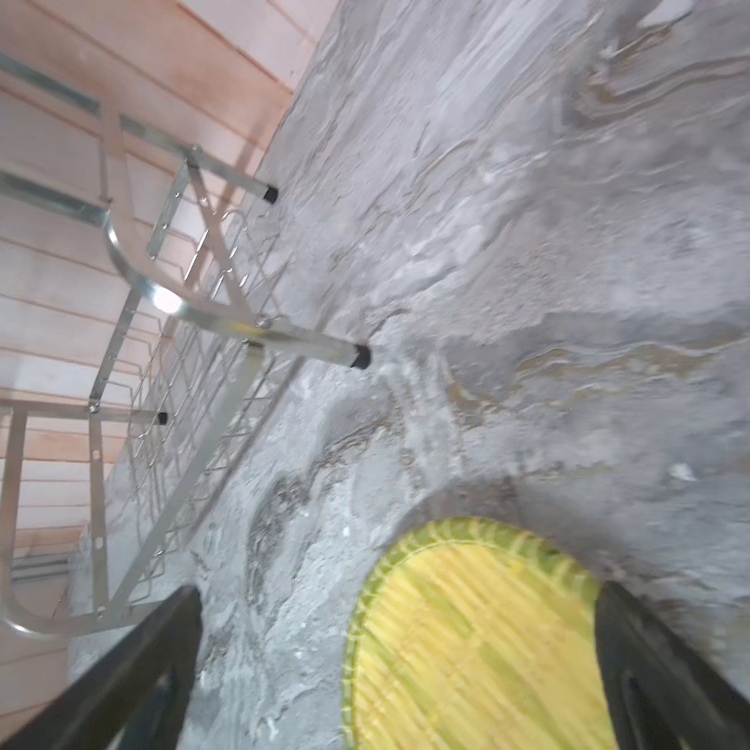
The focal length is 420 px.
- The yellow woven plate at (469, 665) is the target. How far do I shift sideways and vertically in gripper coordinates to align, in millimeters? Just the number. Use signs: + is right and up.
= 32, -126
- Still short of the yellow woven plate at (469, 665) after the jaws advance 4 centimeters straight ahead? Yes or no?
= yes
